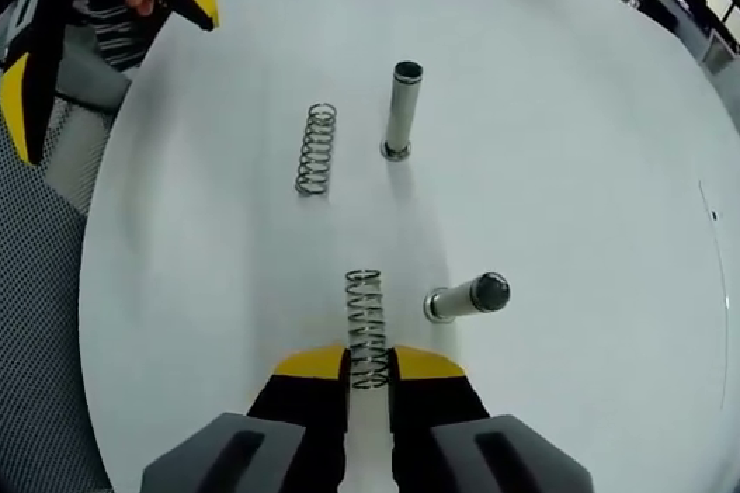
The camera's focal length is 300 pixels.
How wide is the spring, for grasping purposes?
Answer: 16 mm
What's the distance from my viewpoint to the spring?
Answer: 126 mm
